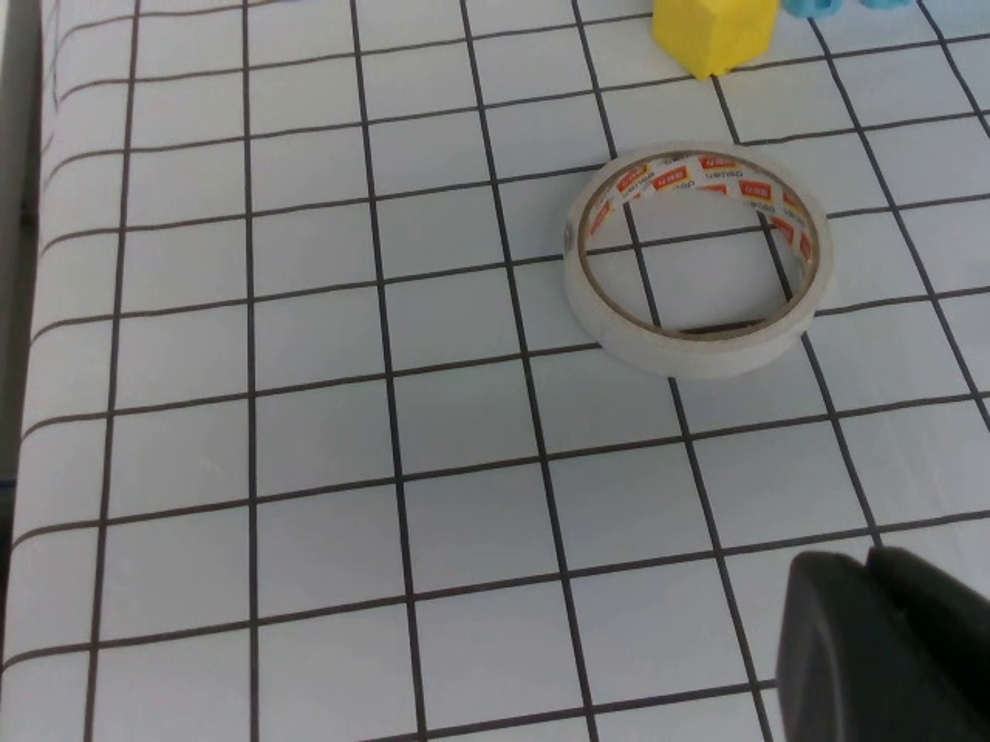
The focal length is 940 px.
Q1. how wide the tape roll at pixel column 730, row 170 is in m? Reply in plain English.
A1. 0.102 m

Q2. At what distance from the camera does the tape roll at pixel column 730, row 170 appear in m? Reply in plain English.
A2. 0.394 m from the camera.

